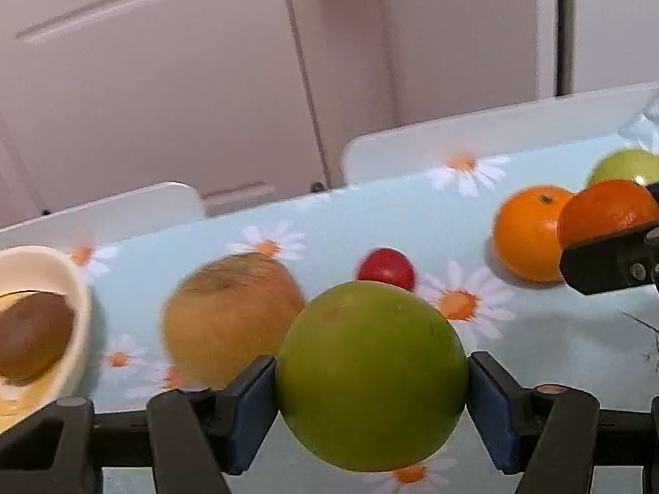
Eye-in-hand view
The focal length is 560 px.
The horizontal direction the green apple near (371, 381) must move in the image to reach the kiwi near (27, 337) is left.
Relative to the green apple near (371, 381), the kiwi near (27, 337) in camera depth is farther.
